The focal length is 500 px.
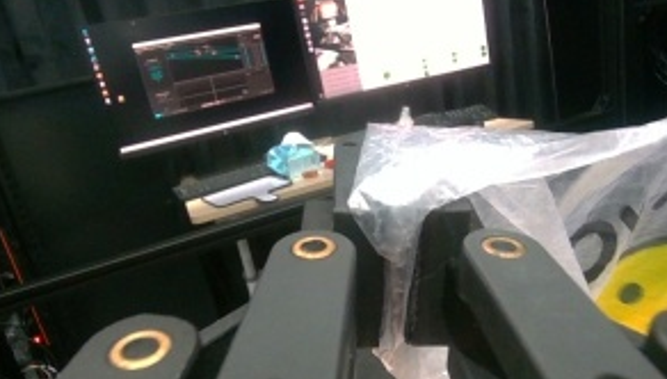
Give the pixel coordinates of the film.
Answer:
[407, 176]

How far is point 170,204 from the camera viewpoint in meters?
1.79

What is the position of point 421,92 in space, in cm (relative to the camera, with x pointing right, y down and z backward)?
(34.1, -37.5, -191.9)

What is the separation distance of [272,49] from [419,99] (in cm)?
64.6

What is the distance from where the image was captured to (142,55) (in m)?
1.41

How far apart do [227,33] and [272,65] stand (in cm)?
16.1

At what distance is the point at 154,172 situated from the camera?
1755mm

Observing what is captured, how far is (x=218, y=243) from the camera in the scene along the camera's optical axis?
40.22 inches

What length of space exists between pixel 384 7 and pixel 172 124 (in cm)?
75.5

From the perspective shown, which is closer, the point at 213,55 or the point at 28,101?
the point at 213,55

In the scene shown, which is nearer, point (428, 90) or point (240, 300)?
point (240, 300)

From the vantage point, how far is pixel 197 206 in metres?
1.22

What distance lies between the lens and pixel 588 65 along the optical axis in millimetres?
1444

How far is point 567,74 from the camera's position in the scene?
1459 millimetres

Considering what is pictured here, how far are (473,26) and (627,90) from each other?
541mm

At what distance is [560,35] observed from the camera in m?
1.42

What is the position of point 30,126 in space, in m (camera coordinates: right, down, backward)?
(-0.994, -0.206, -1.663)
